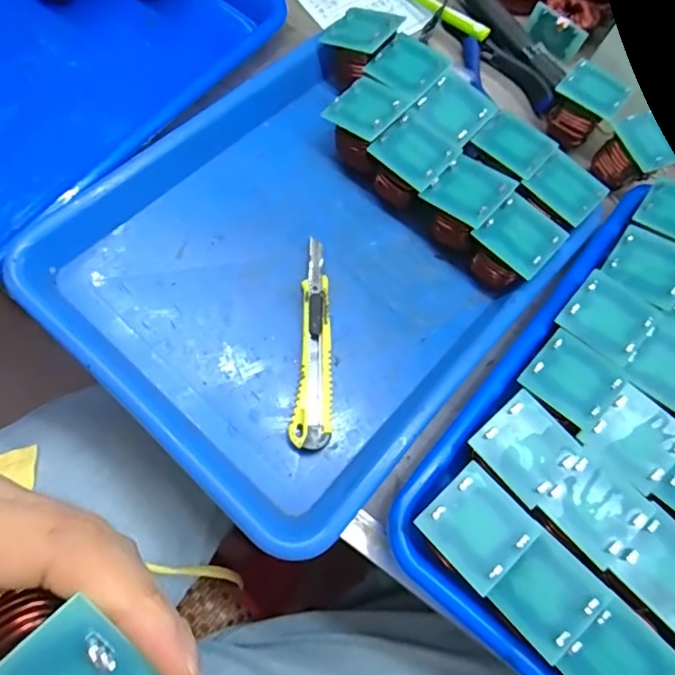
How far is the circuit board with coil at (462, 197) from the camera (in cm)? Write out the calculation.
Edges: (496, 170), (436, 242)
Physical size across the line of sight ≈ 6.5 cm
Size in the image = √((496 - 436)² + (242 - 170)²) = 94 px
Focal length ≈ 510 px
Distance = focal length · physical size / size in the image = 510 · 6.5 / 94 = 35.3 cm
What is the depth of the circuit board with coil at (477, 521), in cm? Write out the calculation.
Edges: (442, 491), (514, 564)
Physical size across the line of sight ≈ 5.2 cm
Size in the image = √((514 - 442)² + (564 - 491)²) = 103 px
Distance = focal length · physical size / size in the image = 510 · 5.2 / 103 = 25.7 cm
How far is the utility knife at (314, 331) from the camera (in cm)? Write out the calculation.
Edges: (316, 239), (309, 450)
Physical size across the line of sight ≈ 13.3 cm
Size in the image = √((316 - 309)² + (450 - 239)²) = 211 px
Distance = focal length · physical size / size in the image = 510 · 13.3 / 211 = 32.1 cm
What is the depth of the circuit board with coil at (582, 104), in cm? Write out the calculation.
Edges: (609, 73), (549, 136)
Physical size across the line of sight ≈ 6.6 cm
Size in the image = √((609 - 549)² + (136 - 73)²) = 87 px
Distance = focal length · physical size / size in the image = 510 · 6.6 / 87 = 38.7 cm
